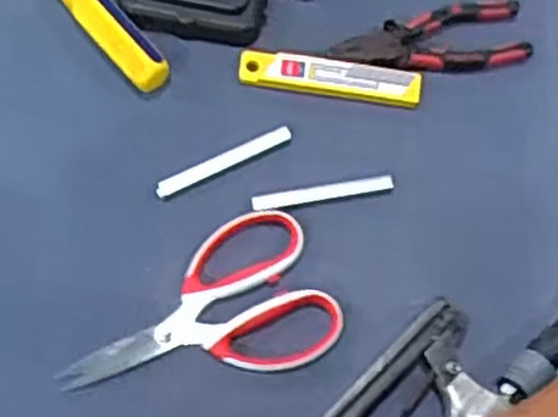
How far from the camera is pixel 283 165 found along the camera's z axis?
1.930 ft

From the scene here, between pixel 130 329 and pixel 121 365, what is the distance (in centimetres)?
2.4

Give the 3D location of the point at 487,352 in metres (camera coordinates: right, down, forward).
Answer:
(0.145, 0.101, 0.568)

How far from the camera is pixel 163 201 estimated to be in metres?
0.578

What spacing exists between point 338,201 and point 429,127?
0.091m

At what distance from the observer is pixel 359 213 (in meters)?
0.590

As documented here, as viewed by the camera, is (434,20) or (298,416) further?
(434,20)

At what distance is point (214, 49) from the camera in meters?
0.619

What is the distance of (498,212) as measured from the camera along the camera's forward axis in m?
0.613

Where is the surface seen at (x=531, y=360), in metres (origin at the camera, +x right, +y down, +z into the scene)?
(0.171, 0.103, 0.552)

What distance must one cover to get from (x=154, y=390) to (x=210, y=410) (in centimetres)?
4.0

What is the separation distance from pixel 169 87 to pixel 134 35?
0.151 ft

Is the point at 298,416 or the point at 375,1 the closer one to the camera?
the point at 298,416

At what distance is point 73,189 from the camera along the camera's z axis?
57.5 cm

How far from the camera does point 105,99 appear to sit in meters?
0.598

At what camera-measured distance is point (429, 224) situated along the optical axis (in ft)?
1.947

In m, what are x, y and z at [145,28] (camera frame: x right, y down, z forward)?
(-0.100, -0.134, 0.611)

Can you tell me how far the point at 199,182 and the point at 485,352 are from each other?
0.767ft

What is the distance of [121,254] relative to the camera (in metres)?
0.565

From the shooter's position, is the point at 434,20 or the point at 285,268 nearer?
the point at 285,268
